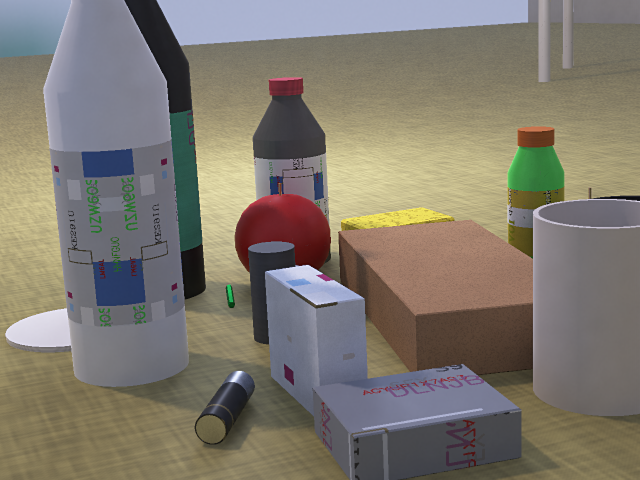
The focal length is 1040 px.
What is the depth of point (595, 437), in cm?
55.4
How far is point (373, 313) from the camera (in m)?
0.75
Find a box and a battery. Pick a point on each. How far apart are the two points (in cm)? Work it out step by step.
Box: pixel (313, 332), depth: about 57.9 cm
Battery: pixel (224, 408), depth: about 57.3 cm
Difference in the image plane: about 6.4 cm
Depth difference = 57.9 - 57.3 = 0.6 cm
Total distance = sqrt(difference in the image plane^2 + depth difference^2) = sqrt(6.4^2 + 0.6^2) = 6.4 cm
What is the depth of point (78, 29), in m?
0.62
